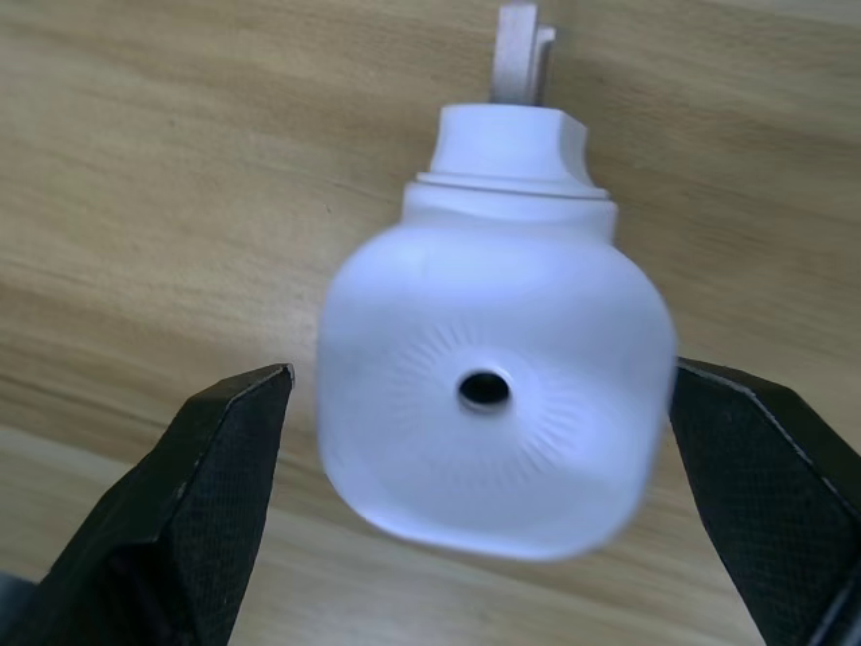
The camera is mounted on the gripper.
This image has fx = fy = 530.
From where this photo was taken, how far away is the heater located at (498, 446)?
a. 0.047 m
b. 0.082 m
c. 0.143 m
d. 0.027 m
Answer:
b
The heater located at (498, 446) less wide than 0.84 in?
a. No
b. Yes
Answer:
a
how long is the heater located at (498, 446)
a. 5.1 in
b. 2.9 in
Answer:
b
